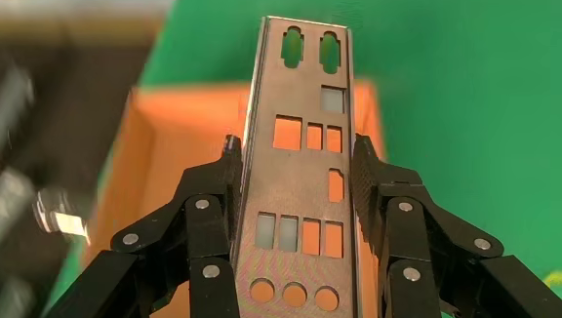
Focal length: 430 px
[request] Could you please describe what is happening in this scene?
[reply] A black two-fingered gripper is holding a thin metal plate with rectangular, round and other shaped cutouts, which looks like a computer I/O shield. Behind it are an orange box or bin and a green surface. The left side of the background is dark and cluttered with blurry objects.
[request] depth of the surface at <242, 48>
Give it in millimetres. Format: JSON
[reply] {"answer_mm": 413}
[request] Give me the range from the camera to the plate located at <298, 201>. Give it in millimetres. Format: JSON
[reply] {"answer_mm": 155}
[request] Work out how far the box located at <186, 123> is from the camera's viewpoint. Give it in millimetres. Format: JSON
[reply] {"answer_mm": 367}
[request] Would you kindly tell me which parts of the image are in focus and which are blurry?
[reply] The gripper and the metal piece it holds are fairly sharp, while the background is blurry.
